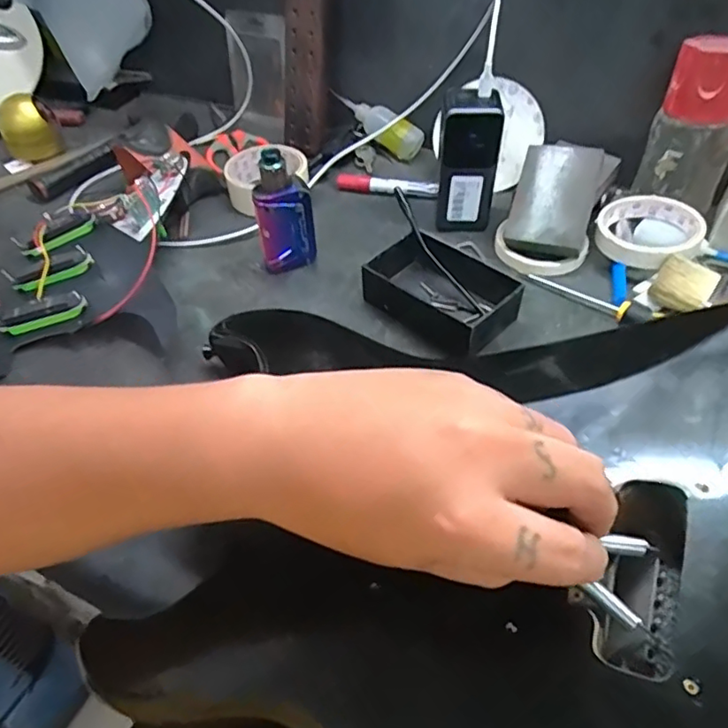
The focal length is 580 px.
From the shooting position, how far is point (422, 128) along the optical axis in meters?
0.684

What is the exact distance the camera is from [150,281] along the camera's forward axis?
1.637 feet

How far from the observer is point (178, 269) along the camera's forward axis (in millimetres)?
587

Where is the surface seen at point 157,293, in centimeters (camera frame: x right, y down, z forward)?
(-17.8, -6.1, 49.2)

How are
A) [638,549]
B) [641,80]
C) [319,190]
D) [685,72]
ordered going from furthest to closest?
1. [319,190]
2. [641,80]
3. [685,72]
4. [638,549]

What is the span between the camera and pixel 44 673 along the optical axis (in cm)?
101.4

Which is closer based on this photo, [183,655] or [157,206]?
[183,655]

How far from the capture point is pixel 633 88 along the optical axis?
575mm

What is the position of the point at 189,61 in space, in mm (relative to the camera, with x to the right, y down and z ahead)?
(-264, -458, 856)

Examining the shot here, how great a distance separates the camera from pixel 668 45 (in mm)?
544

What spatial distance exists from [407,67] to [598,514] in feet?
1.912

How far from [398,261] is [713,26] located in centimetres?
35.3

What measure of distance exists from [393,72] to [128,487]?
0.584m

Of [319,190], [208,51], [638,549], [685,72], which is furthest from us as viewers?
[208,51]

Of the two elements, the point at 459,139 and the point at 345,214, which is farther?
the point at 345,214

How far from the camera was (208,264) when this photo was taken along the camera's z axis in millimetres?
599

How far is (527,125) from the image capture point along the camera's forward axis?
640 millimetres

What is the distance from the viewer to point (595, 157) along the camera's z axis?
0.539 m

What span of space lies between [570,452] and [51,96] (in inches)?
35.16

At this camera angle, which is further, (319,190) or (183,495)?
(319,190)

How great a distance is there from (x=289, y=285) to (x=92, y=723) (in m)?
0.857

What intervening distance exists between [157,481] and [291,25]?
0.578 meters

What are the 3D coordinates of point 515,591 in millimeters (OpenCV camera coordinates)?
(79, 119, 309)
